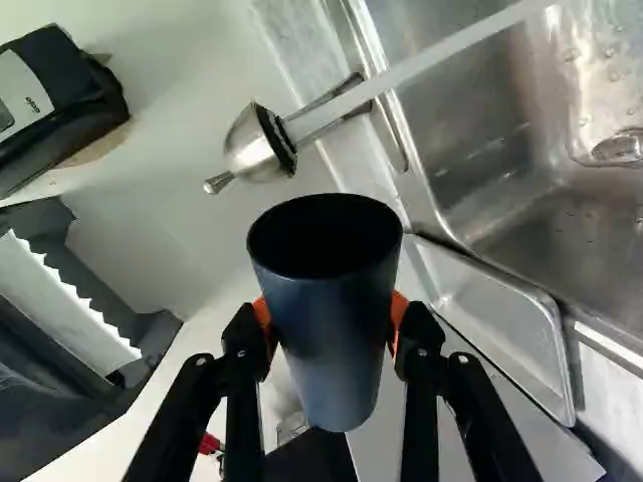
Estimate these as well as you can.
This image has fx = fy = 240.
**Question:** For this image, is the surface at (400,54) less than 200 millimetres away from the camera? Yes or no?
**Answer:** no

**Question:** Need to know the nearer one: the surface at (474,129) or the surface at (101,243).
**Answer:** the surface at (474,129)

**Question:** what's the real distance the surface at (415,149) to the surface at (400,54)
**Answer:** 114 millimetres

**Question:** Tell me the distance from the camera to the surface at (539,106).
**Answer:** 326 millimetres

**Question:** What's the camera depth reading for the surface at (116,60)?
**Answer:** 356 millimetres

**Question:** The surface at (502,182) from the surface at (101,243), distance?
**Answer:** 691 millimetres

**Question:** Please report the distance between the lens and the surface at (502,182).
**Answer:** 366 millimetres

